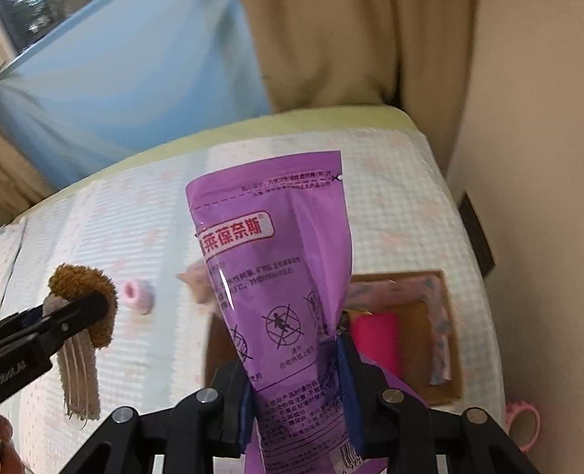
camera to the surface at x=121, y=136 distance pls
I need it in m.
roughly 1.012 metres
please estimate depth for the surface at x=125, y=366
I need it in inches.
roughly 17.4 inches
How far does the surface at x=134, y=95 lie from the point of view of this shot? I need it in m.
roughly 0.869 metres
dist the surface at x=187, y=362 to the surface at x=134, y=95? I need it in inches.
roughly 38.7 inches
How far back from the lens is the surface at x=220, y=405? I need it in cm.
roughly 7.2 centimetres
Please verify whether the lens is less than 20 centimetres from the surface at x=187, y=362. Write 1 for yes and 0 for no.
0
